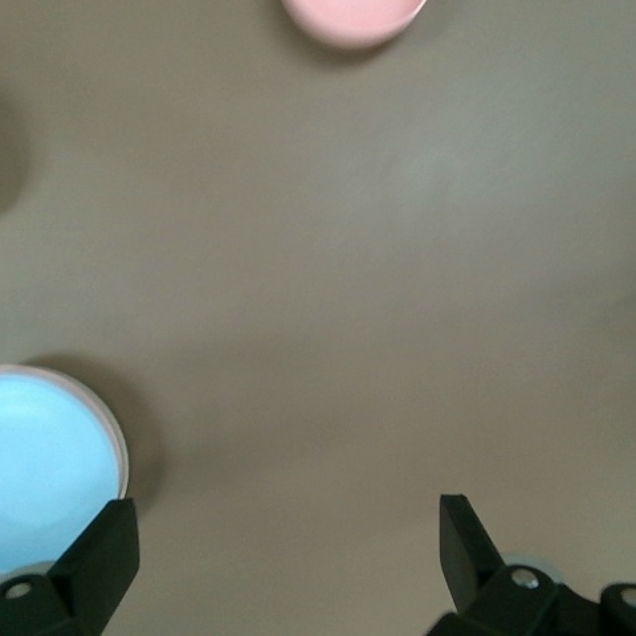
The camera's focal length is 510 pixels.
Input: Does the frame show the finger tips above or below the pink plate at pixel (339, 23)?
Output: The finger tips appear below the pink plate at pixel (339, 23) in the frame.
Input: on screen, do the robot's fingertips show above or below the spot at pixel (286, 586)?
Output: The robot's fingertips appear above the spot at pixel (286, 586) in the photo.
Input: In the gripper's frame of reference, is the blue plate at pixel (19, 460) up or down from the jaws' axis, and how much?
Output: Shift 0.111 meters down.
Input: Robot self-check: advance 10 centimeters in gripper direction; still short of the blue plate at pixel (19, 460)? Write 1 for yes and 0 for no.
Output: 1
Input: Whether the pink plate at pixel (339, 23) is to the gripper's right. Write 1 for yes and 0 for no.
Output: 1
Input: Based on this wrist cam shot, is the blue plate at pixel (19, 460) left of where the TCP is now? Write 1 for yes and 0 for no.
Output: 1
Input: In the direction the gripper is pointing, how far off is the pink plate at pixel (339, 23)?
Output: I'd say 0.332 meters.
